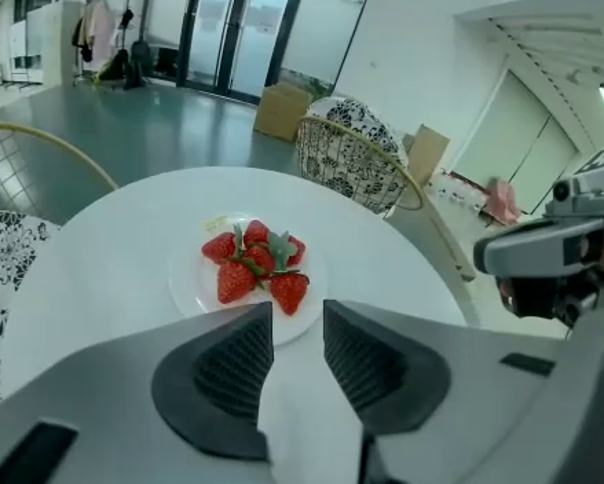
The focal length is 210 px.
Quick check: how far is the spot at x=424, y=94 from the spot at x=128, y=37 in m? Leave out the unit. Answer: 4.23
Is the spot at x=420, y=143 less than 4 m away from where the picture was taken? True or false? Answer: true
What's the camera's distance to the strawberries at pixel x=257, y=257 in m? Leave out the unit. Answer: 0.17
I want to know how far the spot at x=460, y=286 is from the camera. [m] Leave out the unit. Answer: 1.47
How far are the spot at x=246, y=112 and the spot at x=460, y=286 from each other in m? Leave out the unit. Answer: 3.06
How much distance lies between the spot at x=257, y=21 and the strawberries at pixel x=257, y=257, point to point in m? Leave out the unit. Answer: 3.36
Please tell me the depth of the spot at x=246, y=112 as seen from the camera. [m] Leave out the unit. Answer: 2.40
